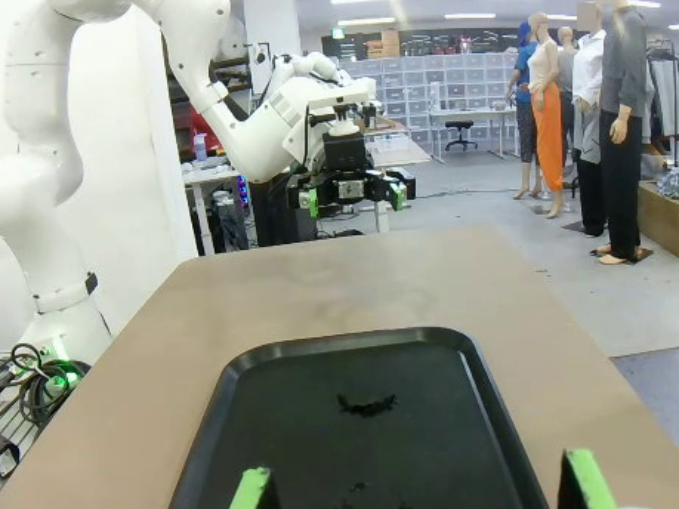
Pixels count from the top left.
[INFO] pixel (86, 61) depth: 175.2 cm
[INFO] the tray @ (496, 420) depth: 39.4 cm
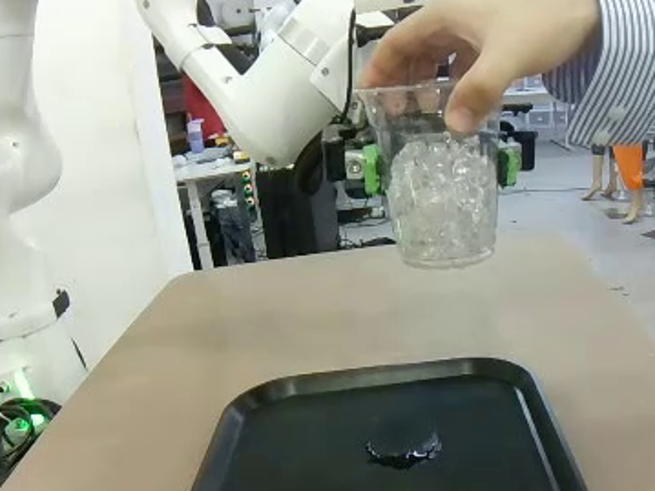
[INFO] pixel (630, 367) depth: 49.9 cm
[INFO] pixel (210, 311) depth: 83.6 cm
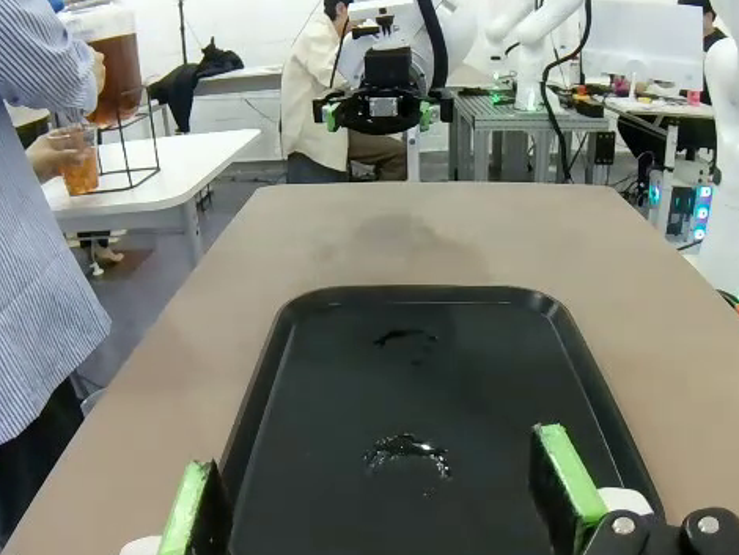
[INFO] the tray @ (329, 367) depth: 45.4 cm
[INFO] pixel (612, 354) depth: 46.0 cm
